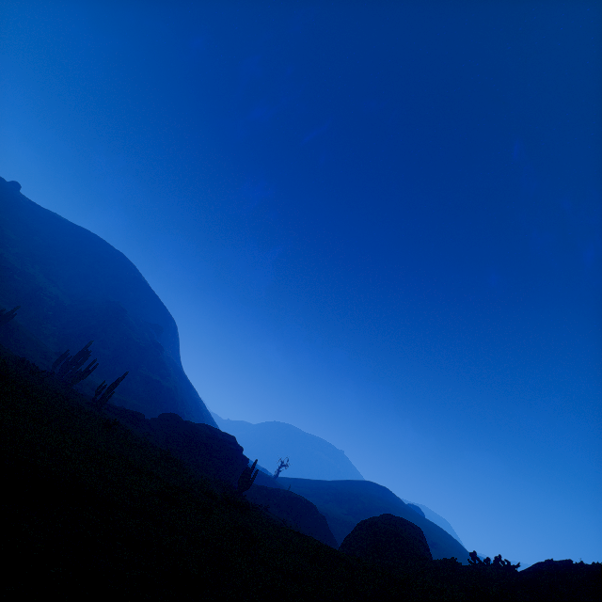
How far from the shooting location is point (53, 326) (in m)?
63.2

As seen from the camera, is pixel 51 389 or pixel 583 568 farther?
pixel 51 389

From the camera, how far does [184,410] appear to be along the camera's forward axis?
77.9 m

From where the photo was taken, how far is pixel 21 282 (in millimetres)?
64688

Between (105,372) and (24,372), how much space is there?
5283 cm

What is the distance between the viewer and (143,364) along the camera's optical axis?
75000 mm

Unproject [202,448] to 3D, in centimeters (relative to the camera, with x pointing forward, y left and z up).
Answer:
(3538, 1155, -1730)

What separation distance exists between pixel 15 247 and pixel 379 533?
9709 centimetres

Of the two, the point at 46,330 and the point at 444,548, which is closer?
the point at 46,330

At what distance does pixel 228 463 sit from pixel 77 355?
23.1 m

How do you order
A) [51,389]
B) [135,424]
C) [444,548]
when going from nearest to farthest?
[51,389], [135,424], [444,548]

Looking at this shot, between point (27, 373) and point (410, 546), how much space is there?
26057 millimetres

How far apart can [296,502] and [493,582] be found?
37668 mm

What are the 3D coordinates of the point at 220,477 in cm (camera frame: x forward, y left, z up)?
(3541, 946, -2075)

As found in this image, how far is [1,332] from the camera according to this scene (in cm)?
4072

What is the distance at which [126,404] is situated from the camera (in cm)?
5828

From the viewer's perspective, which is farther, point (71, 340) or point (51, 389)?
point (71, 340)

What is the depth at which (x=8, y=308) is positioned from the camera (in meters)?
56.0

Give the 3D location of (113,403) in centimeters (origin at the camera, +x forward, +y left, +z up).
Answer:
(4788, 2985, -1623)

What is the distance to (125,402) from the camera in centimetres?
5841

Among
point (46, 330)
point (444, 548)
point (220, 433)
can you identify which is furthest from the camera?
point (444, 548)

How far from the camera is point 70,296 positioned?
260 ft

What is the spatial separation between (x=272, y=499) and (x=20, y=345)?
41472mm
